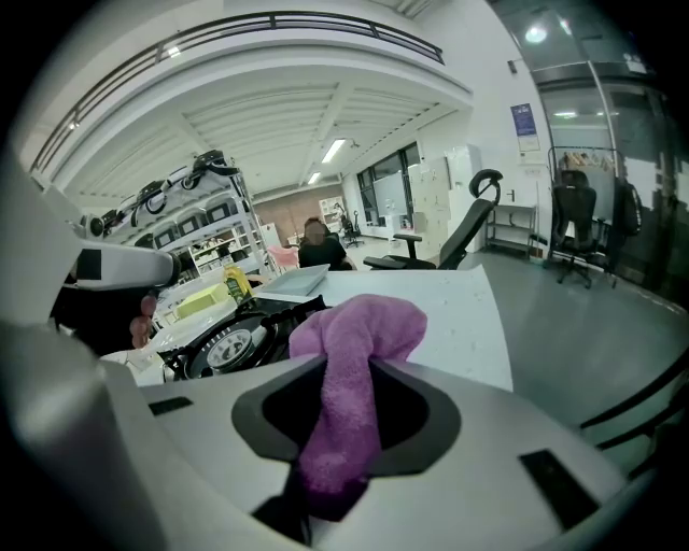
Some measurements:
[request] From this vantage point, how far off is the cloth at (x=361, y=333)? Round it. Don't use digits.
[reply] Ten centimetres.
[request] For this image, determine the depth of the burner at (x=233, y=343). Round it. Don't use digits.
[reply] Nineteen centimetres.
[request] Compute the depth of the surface at (x=497, y=288) in camera coordinates. Round it. Don't use digits.
[reply] One hundred thirty-eight centimetres.
